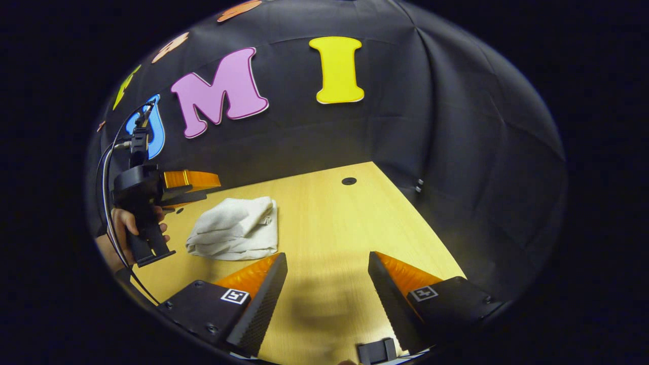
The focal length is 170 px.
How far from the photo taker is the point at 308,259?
1.058 feet

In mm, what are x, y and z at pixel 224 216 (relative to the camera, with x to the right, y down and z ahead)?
(-277, 92, 379)

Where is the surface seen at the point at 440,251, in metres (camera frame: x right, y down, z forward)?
(0.244, 0.156, 0.254)

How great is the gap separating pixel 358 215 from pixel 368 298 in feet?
0.816

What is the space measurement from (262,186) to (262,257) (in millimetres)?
397

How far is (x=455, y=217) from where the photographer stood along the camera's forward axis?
1.566 ft

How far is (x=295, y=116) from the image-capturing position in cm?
49.3

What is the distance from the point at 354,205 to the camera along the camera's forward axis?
45.9cm

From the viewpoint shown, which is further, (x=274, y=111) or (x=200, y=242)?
(x=274, y=111)

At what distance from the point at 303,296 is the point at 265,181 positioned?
55.8 centimetres

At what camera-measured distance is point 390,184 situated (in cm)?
51.6

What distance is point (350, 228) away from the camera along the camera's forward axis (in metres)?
0.383

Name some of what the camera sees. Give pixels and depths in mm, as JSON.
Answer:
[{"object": "trousers", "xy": [236, 230], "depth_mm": 365}]

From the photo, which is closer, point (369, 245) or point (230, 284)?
point (230, 284)

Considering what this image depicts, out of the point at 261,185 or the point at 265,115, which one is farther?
the point at 261,185

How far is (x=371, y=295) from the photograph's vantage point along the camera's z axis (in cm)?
21.9

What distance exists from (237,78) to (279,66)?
5.48 inches

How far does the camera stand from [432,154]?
542mm
